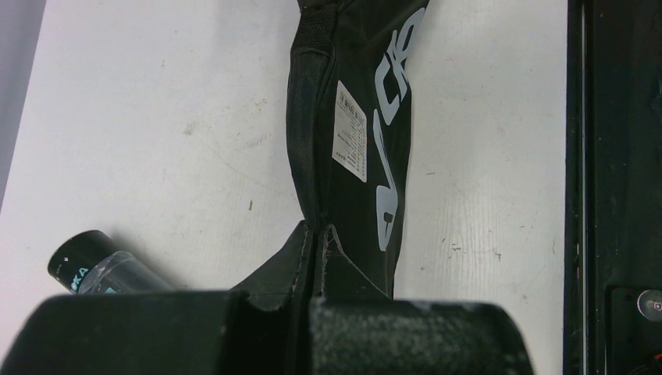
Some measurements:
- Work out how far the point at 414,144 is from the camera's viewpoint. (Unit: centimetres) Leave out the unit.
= 38.6
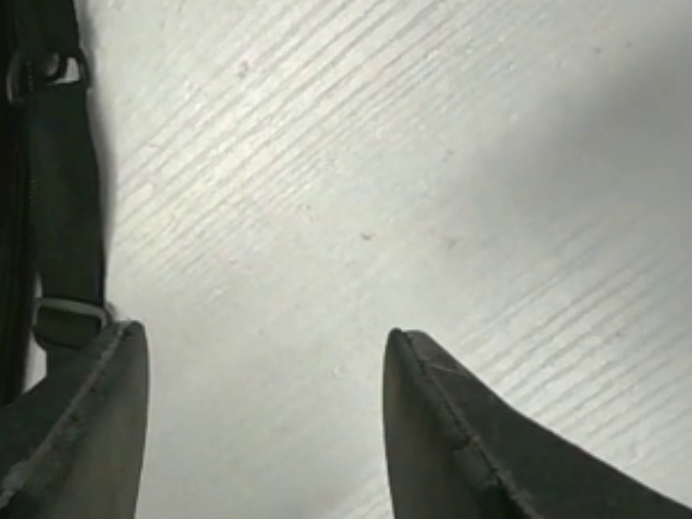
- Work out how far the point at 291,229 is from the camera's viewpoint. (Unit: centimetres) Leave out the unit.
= 25.4
